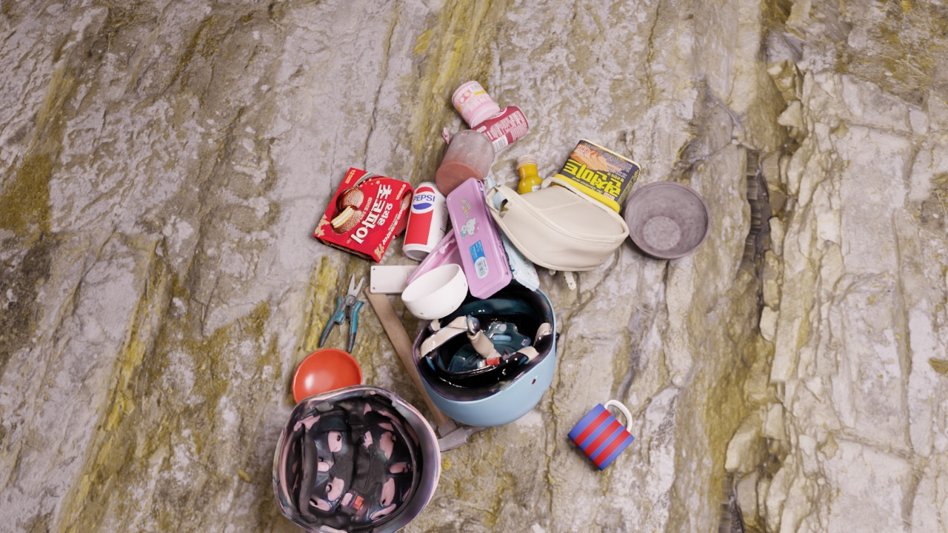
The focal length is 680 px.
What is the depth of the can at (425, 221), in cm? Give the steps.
Edge pixels: (434, 183), (417, 260)
Actual size ≈ 14.4 cm
Apparent size = √((434 - 417)² + (260 - 183)²) = 79 px
Distance from the camera = focal length × actual size / apparent size = 680 × 14.4 / 79 = 123.9 cm
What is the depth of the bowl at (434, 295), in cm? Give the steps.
Edge pixels: (407, 309), (465, 276)
Actual size ≈ 10.5 cm
Apparent size = √((465 - 407)² + (309 - 276)²) = 67 px
Distance from the camera = focal length × actual size / apparent size = 680 × 10.5 / 67 = 106.6 cm
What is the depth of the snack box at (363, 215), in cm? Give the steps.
Edge pixels: (380, 175), (352, 253)
Actual size ≈ 15.5 cm
Apparent size = √((380 - 352)² + (253 - 175)²) = 83 px
Distance from the camera = focal length × actual size / apparent size = 680 × 15.5 / 83 = 127.0 cm
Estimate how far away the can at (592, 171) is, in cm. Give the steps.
Edge pixels: (569, 155), (630, 190)
Actual size ≈ 12.8 cm
Apparent size = √((630 - 569)² + (190 - 155)²) = 70 px
Distance from the camera = focal length × actual size / apparent size = 680 × 12.8 / 70 = 124.3 cm
